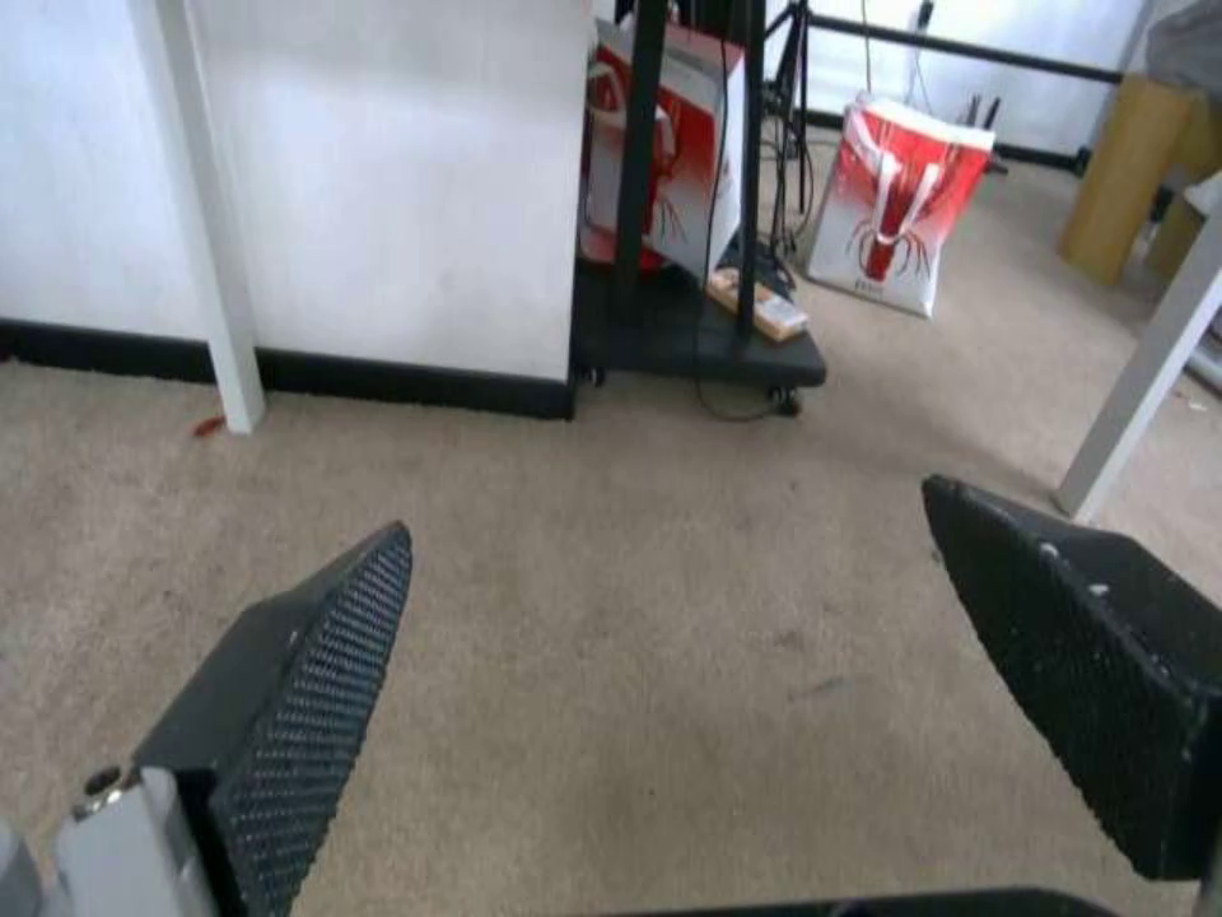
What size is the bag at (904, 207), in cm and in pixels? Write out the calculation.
Physical span ≈ 26.5 cm
Edge pixels: (828, 183), (953, 223)
Span in the image = √((953 - 828)² + (223 - 183)²) = 131 px
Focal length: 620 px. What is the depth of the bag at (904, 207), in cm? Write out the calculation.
Depth = focal length × physical span / span in the image = 620 × 26.5 / 131 = 125.4 cm
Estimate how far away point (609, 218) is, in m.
1.089
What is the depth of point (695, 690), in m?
0.637
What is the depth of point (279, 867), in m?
0.079
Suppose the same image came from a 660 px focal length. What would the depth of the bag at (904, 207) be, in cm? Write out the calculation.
Depth = focal length × physical span / span in the image = 660 × 26.5 / 131 = 133.5 cm
